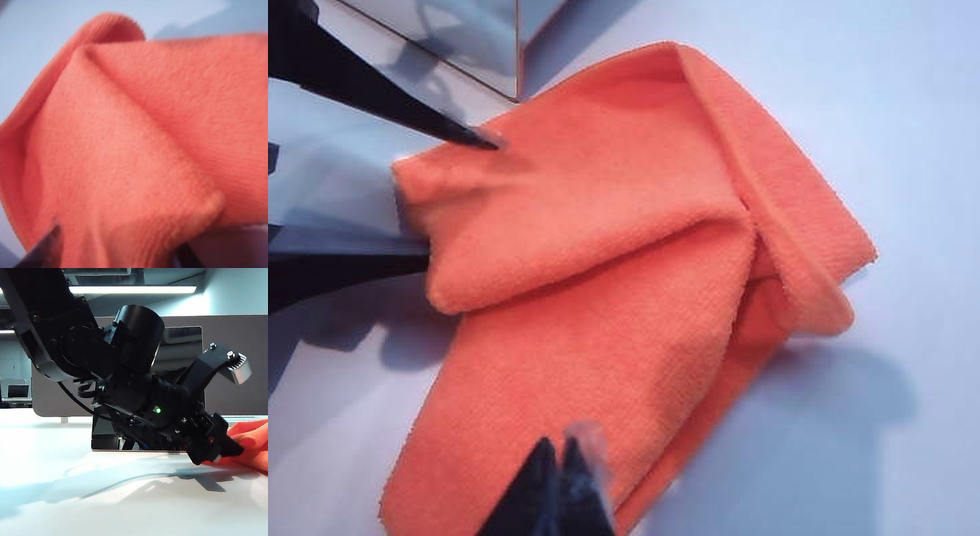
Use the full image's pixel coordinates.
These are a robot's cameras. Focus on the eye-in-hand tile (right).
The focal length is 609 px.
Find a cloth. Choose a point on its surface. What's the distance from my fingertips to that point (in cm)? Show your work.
Where the fingertips would meet: pixel (561, 450), depth ≈ 9.6 cm
Cloth: pixel (624, 281), depth ≈ 21.6 cm
Ahead = object depth - fingertip depth = 21.6 - 9.6 = 12.0 cm
Right of the fingertips ≈ 1.1 cm
Down from the fingertips ≈ -1.2 cm
Straight-line distance = sqrt(ahead^2 + right^2 + down^2) = sqrt(12.0^2 + 1.1^2 + (-1.2)^2) = 12.1 cm
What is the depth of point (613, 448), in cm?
20.1
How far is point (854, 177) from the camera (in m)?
0.270
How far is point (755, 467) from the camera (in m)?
0.234
